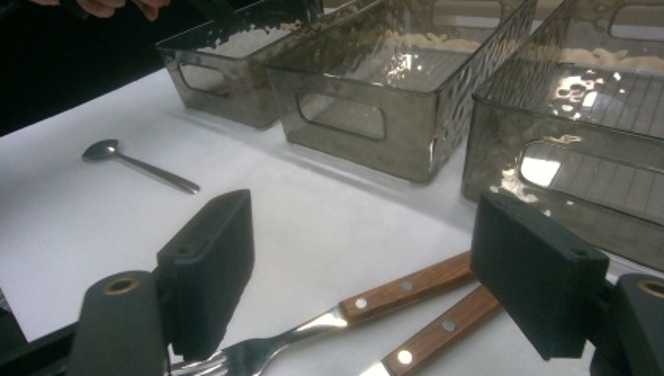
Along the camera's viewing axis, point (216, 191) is twenty-nine centimetres out.
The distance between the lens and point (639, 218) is seventeen centimetres.
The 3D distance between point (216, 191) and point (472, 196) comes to twenty centimetres.
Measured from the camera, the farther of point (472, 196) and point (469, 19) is point (469, 19).
